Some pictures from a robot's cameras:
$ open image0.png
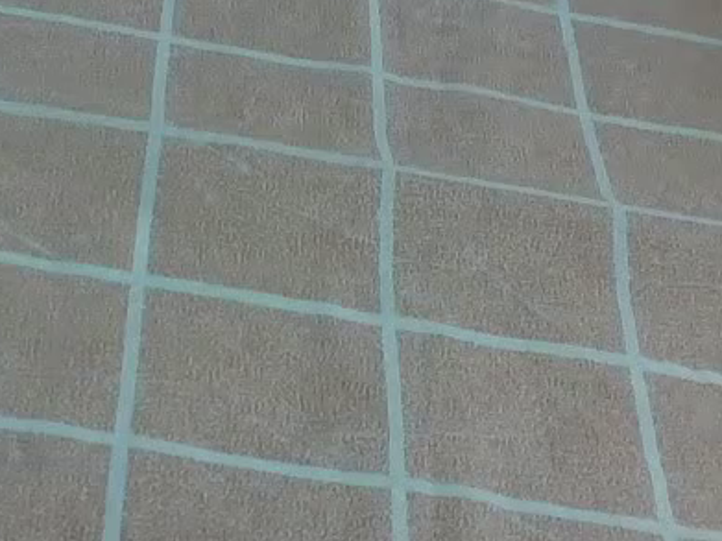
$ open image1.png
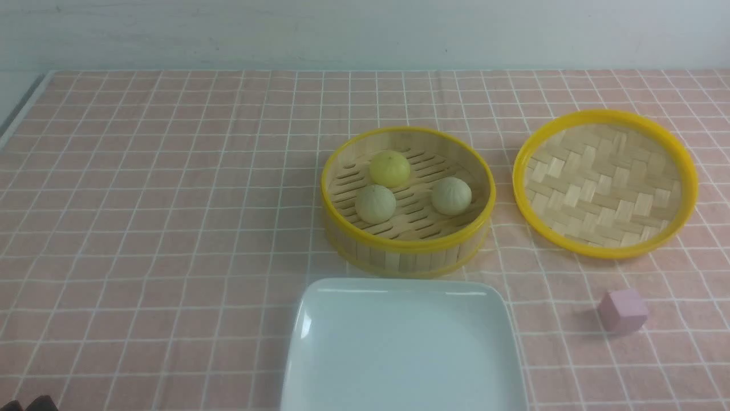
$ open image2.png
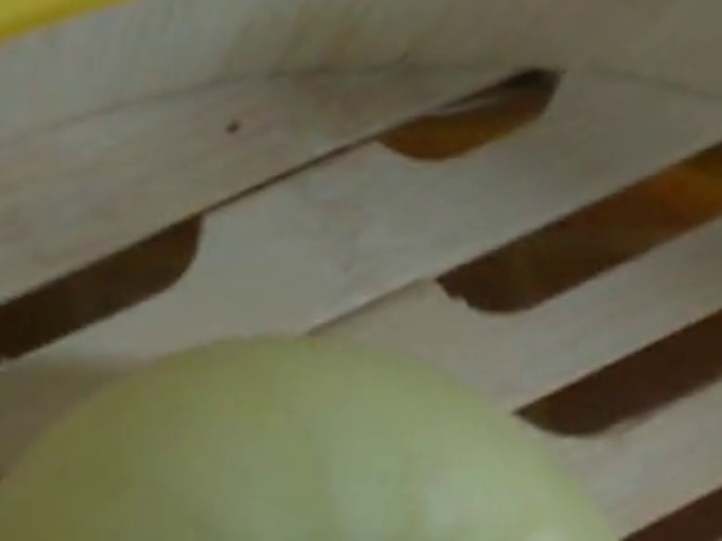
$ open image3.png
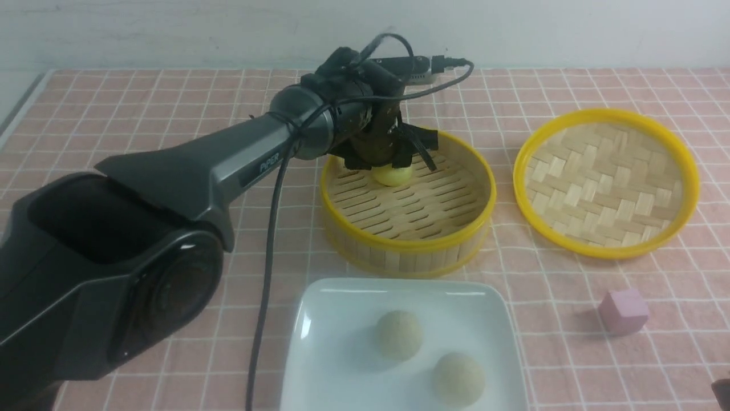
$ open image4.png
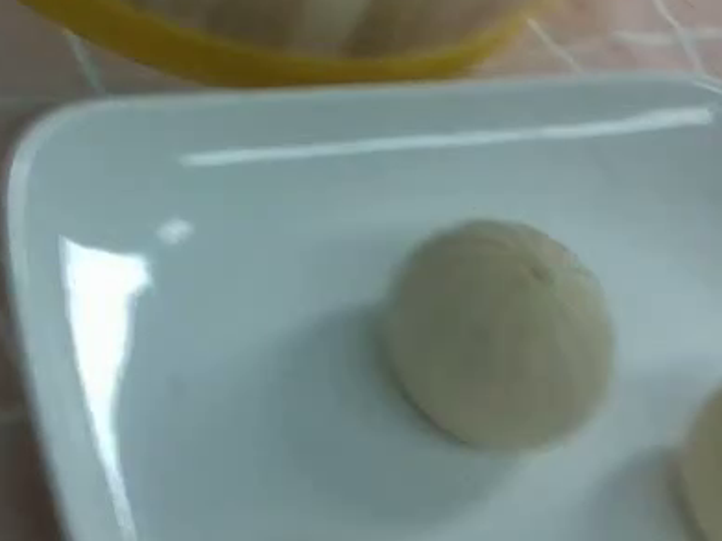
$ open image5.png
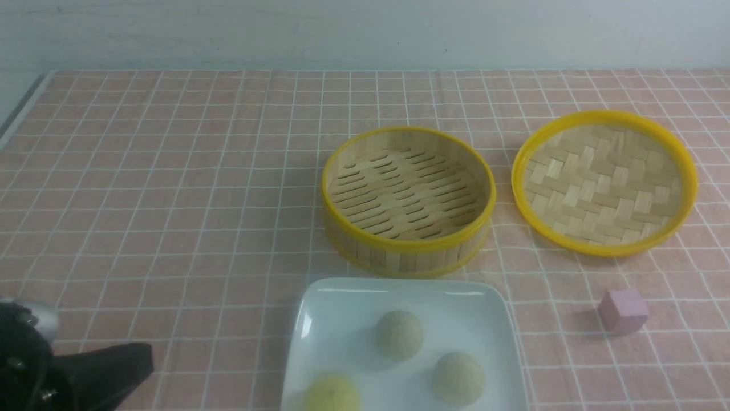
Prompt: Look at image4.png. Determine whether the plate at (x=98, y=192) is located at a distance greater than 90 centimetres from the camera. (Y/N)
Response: N.

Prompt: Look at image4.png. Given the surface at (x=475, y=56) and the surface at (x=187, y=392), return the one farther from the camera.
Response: The surface at (x=475, y=56).

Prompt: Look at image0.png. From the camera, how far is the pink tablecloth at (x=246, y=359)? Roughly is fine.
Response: I'd say 30 centimetres.

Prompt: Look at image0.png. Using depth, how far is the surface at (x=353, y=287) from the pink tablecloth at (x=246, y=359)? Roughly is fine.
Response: That's roughly 3 centimetres.

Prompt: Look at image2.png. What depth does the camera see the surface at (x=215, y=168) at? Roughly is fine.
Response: The surface at (x=215, y=168) sits about 16 centimetres away.

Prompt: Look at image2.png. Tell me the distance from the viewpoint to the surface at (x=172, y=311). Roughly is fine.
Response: I'd say 15 centimetres.

